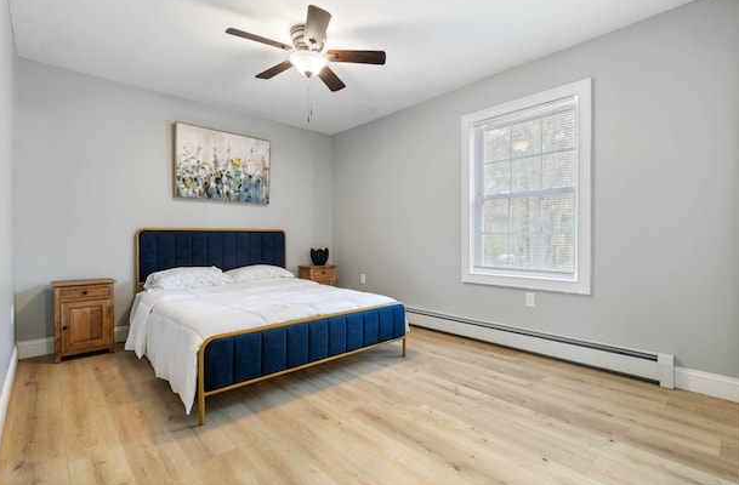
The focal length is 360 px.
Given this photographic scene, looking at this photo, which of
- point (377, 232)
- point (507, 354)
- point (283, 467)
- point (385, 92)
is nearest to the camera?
point (283, 467)

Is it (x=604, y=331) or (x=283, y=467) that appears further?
(x=604, y=331)

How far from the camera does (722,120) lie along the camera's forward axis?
229 cm

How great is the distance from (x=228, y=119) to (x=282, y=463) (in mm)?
3972

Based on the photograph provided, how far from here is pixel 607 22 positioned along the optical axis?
2623 millimetres

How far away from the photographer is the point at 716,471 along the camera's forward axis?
1.62m

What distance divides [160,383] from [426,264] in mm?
2794

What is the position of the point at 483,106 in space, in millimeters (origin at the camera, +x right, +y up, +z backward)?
(1155, 1380, -3601)

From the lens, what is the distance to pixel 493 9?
2477 mm

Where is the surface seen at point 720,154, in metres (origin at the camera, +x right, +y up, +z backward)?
(2.29, 0.58, -2.30)

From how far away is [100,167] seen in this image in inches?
143

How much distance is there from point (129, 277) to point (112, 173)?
1.06m

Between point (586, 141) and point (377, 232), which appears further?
point (377, 232)

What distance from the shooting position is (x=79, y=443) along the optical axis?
75.4 inches

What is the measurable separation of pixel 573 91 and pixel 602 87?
8.3 inches

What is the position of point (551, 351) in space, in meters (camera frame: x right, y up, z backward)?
(1.59, -0.94, -3.11)

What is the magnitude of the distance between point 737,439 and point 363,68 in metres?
3.64

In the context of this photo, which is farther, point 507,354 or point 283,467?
point 507,354

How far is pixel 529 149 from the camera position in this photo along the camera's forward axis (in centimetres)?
334

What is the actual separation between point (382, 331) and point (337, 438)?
3.89ft

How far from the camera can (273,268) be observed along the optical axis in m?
4.42

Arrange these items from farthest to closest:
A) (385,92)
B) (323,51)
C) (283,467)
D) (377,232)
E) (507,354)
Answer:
1. (377,232)
2. (385,92)
3. (507,354)
4. (323,51)
5. (283,467)

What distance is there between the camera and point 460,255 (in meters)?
3.84
